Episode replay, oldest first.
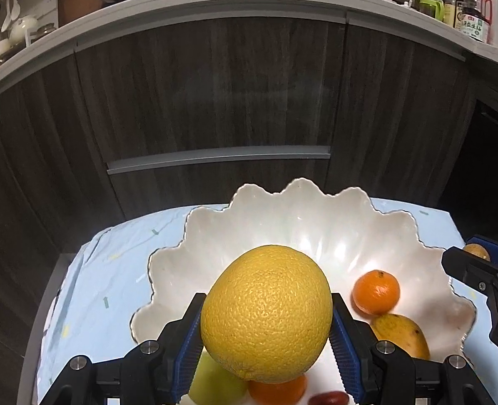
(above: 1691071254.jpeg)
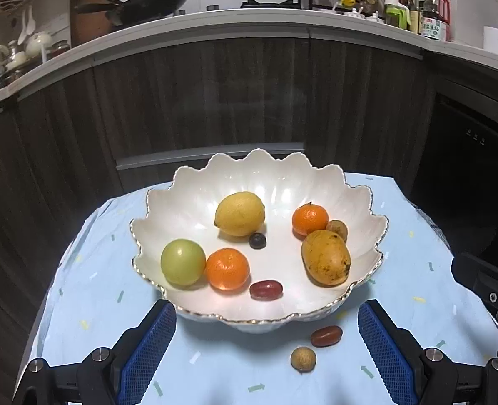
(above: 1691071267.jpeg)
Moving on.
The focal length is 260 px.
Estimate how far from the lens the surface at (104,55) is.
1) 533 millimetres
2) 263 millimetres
1
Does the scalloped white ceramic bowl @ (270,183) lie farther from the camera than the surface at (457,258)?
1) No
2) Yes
2
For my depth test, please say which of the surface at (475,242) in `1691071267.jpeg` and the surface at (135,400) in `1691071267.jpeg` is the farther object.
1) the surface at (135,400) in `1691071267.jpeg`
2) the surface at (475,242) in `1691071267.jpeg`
2
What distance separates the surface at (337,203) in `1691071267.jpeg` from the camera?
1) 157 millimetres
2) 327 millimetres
2
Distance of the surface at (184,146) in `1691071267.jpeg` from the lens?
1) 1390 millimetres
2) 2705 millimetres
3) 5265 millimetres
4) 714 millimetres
4
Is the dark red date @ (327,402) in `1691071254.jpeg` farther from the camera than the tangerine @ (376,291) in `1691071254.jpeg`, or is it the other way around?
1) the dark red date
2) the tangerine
2
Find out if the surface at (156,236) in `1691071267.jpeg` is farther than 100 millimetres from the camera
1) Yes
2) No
1
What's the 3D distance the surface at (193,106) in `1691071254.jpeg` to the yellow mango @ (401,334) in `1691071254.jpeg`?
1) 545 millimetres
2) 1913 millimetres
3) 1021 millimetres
1
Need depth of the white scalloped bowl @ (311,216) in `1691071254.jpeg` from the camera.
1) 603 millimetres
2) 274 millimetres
2
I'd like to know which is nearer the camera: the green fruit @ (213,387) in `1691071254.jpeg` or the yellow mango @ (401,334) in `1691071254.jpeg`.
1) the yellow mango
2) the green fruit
2
